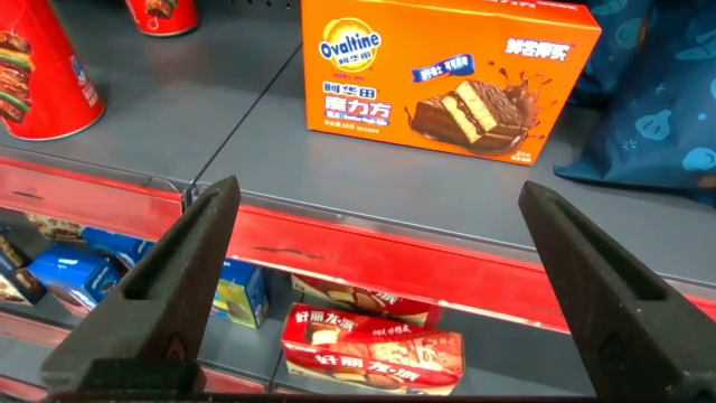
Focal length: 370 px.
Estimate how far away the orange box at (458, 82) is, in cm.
24.6
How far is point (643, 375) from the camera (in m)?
0.070
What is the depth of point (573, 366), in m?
0.570
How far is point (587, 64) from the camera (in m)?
0.326
